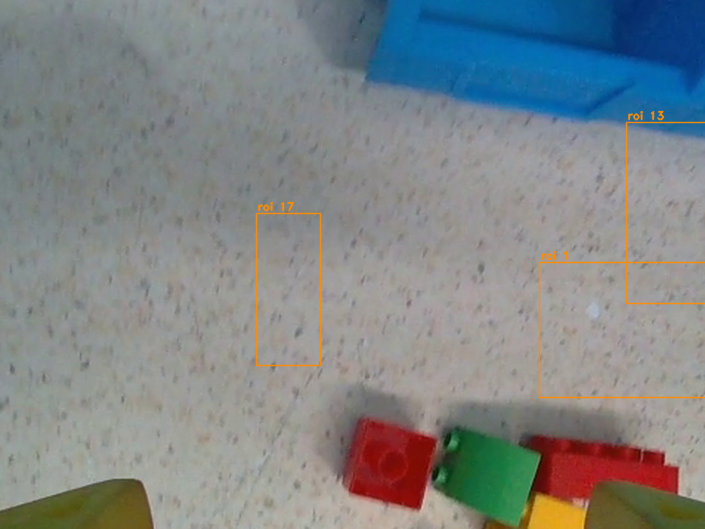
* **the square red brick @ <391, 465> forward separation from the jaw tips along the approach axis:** 12 cm
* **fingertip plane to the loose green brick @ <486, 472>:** 12 cm
